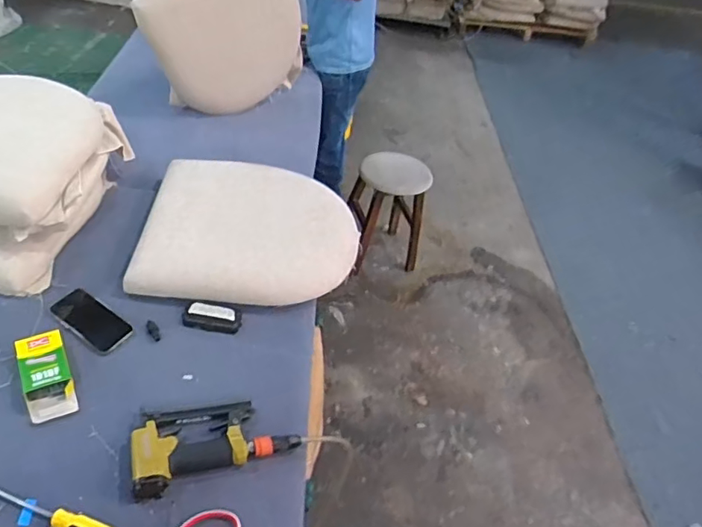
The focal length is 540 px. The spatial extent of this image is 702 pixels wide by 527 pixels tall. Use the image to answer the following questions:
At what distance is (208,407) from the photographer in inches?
33.93

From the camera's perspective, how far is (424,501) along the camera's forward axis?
1.602 meters

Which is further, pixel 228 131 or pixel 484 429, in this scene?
pixel 484 429

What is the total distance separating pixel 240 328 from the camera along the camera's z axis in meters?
0.999

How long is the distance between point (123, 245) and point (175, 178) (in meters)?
0.248

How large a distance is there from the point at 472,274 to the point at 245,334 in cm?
162.7

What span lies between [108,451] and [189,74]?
3.730ft

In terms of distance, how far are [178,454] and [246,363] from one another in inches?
7.83

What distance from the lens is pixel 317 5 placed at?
1.983 metres

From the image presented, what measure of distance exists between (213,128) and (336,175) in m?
0.708

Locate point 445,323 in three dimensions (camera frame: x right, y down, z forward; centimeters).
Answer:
(33.6, 22.2, 216.6)

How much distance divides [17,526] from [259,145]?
4.037 feet

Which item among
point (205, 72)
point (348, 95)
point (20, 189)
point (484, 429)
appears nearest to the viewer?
point (20, 189)

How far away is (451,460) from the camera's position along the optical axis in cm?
172.0

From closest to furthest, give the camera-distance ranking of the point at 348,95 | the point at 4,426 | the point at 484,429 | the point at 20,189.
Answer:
the point at 4,426 → the point at 20,189 → the point at 484,429 → the point at 348,95

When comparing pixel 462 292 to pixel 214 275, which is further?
pixel 462 292

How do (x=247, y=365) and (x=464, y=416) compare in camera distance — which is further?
(x=464, y=416)

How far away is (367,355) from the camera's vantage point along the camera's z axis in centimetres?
200.9

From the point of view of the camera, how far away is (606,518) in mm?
1677

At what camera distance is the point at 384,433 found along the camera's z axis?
5.753ft

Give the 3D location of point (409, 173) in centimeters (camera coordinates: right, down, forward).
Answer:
(20.6, -34.5, 214.0)

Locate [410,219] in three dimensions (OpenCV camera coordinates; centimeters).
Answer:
(22.8, -18.3, 232.1)

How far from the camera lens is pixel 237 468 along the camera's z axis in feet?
2.657
